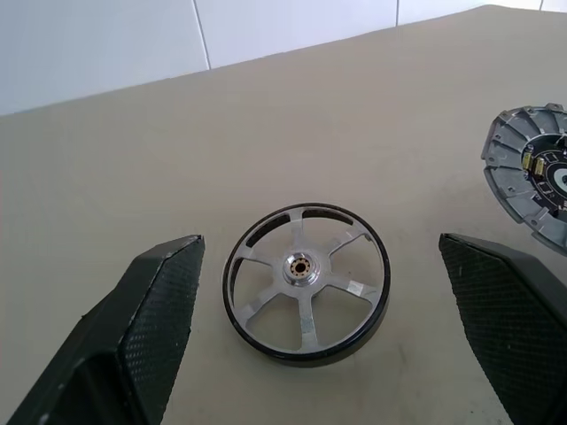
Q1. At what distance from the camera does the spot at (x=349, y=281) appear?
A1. 15.8 centimetres

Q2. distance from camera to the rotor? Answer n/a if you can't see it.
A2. 15.8 centimetres

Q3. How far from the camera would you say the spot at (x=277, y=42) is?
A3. 58.3 centimetres

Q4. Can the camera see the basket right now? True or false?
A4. False

